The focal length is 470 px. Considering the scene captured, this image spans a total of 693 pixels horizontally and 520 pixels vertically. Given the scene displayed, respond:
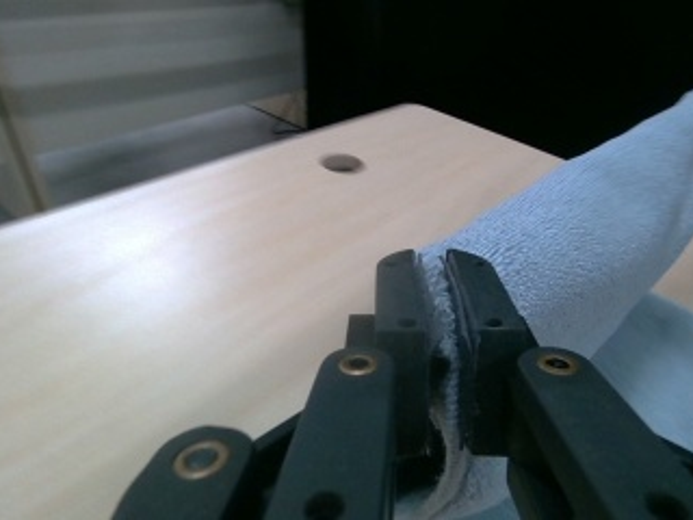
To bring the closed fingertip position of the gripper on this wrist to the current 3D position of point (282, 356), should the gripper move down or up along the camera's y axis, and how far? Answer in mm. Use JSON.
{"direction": "down", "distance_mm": 55}

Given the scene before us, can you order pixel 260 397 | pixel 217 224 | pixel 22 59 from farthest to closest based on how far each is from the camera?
pixel 22 59, pixel 217 224, pixel 260 397

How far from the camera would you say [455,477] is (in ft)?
0.299

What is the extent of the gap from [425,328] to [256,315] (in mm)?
274

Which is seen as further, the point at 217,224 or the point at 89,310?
the point at 217,224

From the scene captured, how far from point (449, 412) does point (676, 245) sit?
18.9 cm

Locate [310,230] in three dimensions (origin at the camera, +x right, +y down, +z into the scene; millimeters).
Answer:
(-31, -26, 430)

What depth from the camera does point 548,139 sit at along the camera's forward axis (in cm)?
103.9

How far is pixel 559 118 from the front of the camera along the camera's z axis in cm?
100.4

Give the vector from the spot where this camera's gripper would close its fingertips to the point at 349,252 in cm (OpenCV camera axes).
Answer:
(-1.6, -1.4, 29.5)

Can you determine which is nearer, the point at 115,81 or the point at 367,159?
the point at 367,159

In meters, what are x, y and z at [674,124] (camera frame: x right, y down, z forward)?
(0.176, -0.073, 0.236)

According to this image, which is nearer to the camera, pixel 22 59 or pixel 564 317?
pixel 564 317

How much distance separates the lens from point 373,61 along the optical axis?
1324 millimetres

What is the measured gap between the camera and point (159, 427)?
0.267 meters

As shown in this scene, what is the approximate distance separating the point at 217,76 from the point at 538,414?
1.796 meters

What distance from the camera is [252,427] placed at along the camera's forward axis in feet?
0.887

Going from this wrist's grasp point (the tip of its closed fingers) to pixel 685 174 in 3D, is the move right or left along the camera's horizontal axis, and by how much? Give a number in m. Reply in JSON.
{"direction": "right", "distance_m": 0.151}

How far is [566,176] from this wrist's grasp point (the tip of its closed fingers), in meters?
0.117

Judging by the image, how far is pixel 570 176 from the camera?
192mm

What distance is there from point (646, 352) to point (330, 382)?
352 mm

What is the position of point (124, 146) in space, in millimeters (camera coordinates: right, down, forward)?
(-844, -436, 1869)

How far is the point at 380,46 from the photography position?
129.5 centimetres

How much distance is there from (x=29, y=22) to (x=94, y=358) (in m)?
1.259

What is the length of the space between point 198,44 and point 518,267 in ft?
5.444

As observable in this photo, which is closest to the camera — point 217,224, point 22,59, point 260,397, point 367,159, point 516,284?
point 516,284

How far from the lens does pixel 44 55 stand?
1256 millimetres
